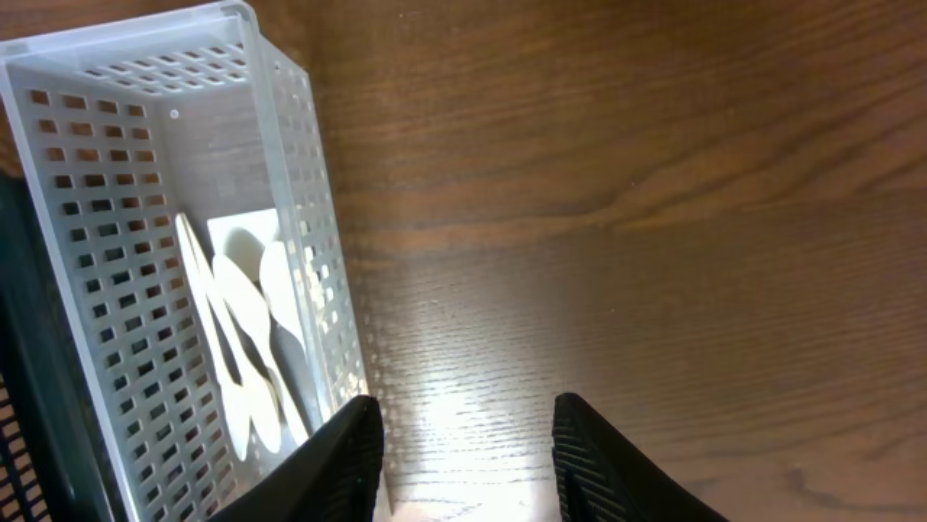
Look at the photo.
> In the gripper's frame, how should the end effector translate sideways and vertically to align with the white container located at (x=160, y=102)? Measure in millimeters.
Left by 189 millimetres / up by 39 millimetres
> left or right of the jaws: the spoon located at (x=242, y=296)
Left
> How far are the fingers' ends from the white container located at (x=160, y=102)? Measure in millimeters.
302 millimetres
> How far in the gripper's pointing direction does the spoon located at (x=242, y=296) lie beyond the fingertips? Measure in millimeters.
193 millimetres
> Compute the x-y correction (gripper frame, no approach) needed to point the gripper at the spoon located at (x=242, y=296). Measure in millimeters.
Left by 141 millimetres / down by 77 millimetres
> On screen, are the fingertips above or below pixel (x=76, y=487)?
Above
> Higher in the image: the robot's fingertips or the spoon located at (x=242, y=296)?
The spoon located at (x=242, y=296)
